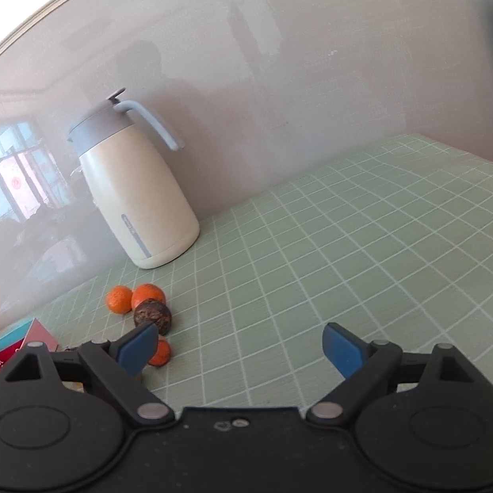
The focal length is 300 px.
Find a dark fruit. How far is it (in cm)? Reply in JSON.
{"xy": [152, 310], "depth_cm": 29.8}
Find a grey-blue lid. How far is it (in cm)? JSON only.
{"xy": [101, 122], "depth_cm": 35.3}
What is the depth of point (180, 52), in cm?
41.6
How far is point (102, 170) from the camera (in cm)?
37.9
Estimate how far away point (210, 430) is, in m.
0.051
